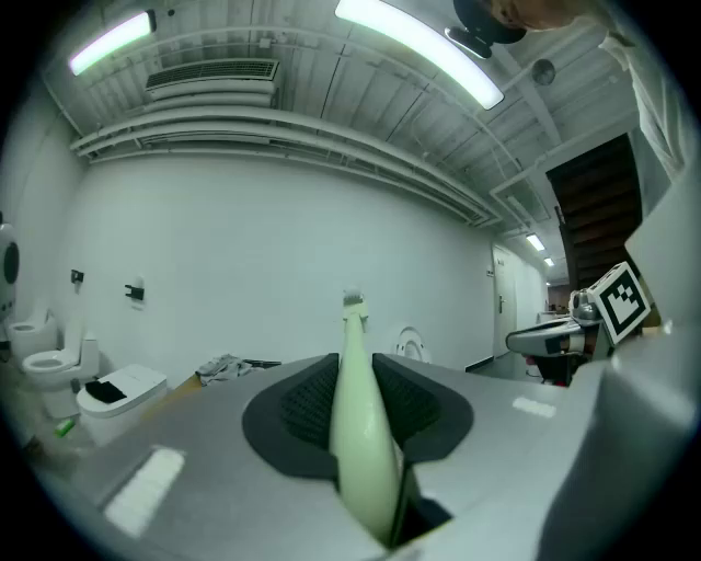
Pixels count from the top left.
From where the picture was taken, the surface at [474, 164] is about 5 ft away.
A straight line from the surface at [375, 191] to the surface at [474, 164] would be 4 ft long.
The camera is separated from the surface at [435, 240] by 6 ft.
Along the camera's viewing axis, the surface at [375, 191] is 5 ft out.
Measured from the camera, the surface at [243, 158] is 4 ft away.
